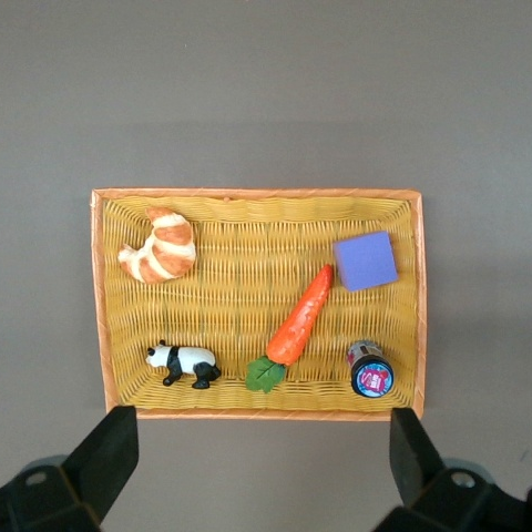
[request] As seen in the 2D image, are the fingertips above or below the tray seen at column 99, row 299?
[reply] Below
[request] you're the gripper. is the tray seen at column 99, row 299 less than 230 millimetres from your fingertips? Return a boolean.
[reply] False
